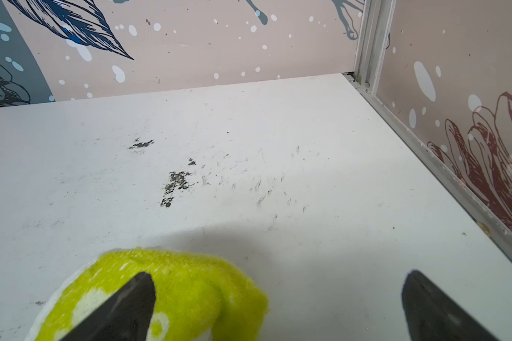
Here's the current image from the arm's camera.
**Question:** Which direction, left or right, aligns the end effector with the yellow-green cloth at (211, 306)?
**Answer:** Left.

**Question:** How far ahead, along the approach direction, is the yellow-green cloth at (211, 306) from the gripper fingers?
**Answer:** Around 13 millimeters.

